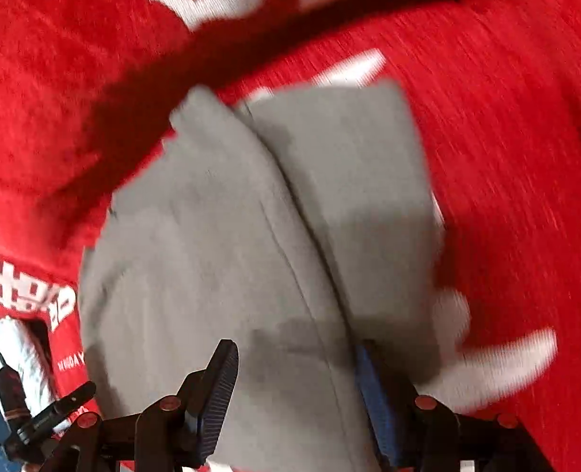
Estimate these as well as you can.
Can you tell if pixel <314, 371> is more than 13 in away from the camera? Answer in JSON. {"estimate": false}
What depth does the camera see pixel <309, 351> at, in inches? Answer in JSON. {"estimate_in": 5.8}
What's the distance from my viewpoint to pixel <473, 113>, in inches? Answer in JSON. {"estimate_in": 4.8}
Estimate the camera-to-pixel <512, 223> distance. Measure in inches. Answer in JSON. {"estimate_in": 4.4}
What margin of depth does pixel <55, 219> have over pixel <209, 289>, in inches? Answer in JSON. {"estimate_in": 5.3}
